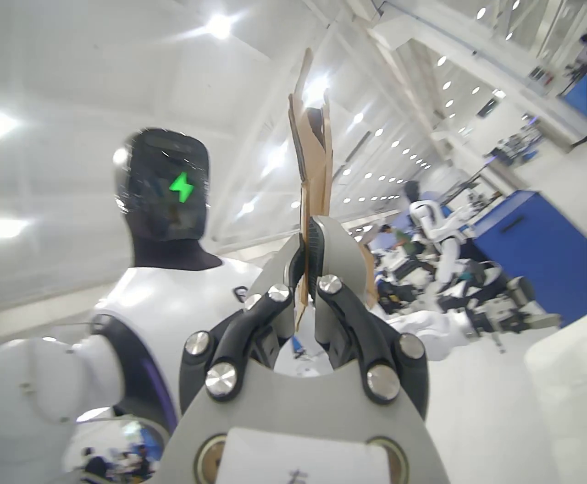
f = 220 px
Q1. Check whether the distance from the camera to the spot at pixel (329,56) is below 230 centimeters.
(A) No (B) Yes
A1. (A)

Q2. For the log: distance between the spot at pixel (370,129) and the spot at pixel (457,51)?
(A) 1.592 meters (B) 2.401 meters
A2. (B)

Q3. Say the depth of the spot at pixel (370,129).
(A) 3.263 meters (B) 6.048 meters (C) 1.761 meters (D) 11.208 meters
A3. (B)

